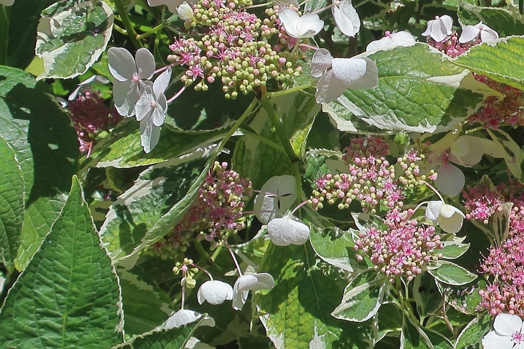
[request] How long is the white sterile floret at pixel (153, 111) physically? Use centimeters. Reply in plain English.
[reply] It measures roughly 4.1 cm.
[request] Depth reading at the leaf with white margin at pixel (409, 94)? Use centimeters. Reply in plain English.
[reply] Around 62.6 cm.
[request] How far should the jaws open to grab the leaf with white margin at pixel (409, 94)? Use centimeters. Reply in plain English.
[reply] Roughly 4.4 cm.
